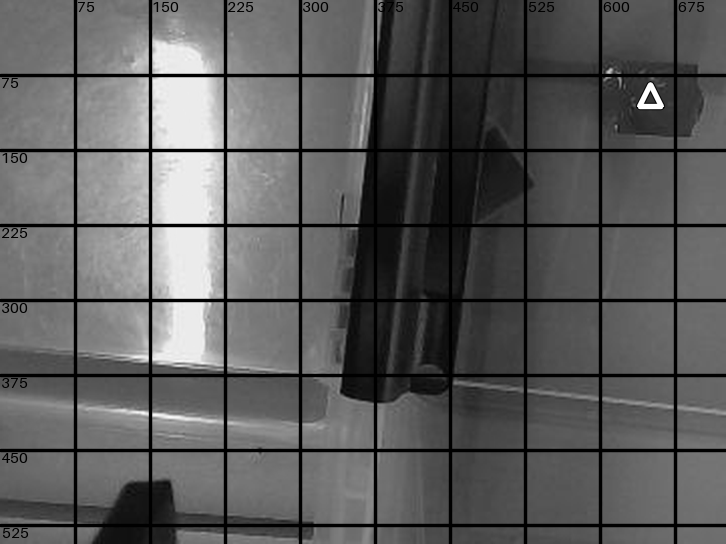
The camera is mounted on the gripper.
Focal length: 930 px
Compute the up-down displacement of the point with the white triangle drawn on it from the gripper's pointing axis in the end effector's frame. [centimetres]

6 centimeters up

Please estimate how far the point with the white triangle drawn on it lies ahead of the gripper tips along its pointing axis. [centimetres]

22 centimeters

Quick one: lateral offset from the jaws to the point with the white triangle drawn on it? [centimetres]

9 centimeters right

